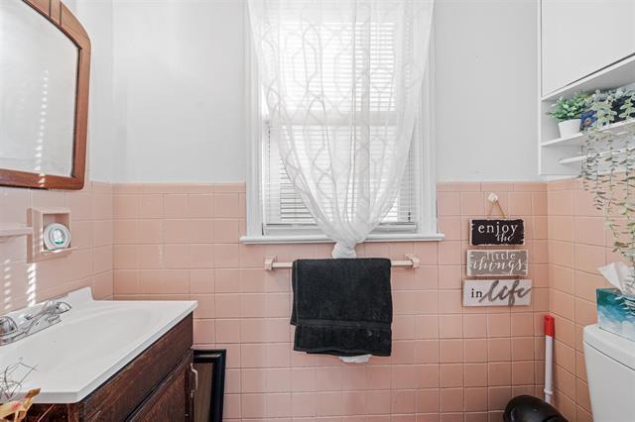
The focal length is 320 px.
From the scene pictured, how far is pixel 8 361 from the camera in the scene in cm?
80

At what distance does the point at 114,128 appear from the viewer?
1373 mm

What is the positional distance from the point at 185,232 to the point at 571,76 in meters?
1.60

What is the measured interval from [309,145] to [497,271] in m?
1.00

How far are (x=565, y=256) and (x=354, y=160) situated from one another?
3.24ft

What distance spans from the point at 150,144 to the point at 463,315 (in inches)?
62.3

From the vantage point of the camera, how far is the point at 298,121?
4.22 ft

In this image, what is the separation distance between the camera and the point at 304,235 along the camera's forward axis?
4.70ft

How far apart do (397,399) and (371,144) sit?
1.12 m

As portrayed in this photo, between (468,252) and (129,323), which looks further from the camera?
(468,252)

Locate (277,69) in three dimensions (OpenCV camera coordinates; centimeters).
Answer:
(-16, -55, 126)

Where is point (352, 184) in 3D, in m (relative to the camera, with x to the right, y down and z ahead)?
(0.14, -0.11, 1.30)

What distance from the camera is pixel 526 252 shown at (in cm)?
143

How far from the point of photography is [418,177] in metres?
1.46

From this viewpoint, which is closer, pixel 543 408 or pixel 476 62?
pixel 543 408

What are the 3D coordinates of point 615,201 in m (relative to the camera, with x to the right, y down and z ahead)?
(1.02, -0.03, 1.09)

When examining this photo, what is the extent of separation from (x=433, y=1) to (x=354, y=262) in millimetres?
1108

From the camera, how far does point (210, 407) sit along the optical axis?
4.44ft

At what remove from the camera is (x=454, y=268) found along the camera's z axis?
1435 millimetres

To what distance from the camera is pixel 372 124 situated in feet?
4.31
